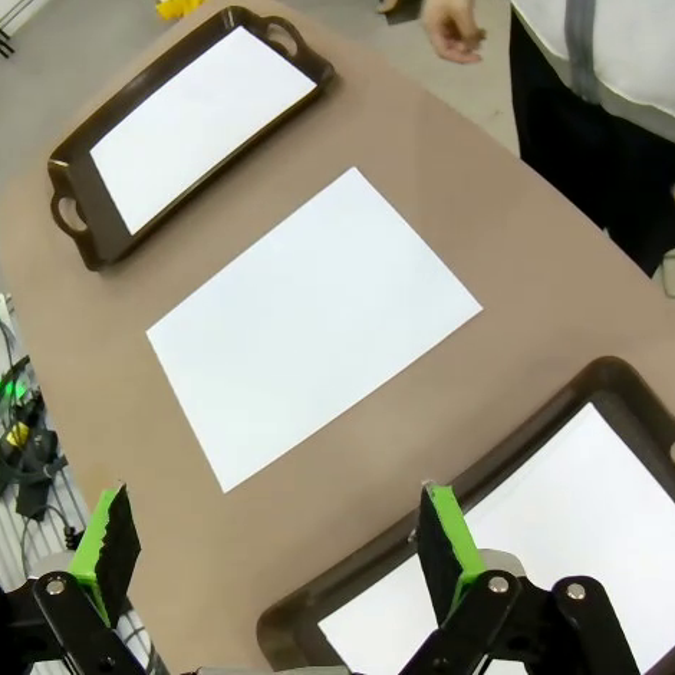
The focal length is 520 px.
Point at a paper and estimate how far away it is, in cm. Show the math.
Position in the image: (339, 298)
Edge pixels: (186, 415), (418, 237)
Span in pixels = √((418 - 186)² + (415 - 237)²) = 292 px
Actual span ≈ 29.4 cm
Distance from the camera = focal length · actual span / span in pixels = 520 · 29.4 / 292 = 52.4 cm
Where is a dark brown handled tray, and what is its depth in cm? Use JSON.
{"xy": [104, 243], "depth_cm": 64.3}
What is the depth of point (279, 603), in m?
0.408
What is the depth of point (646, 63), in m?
0.325
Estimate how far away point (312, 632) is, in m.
0.408
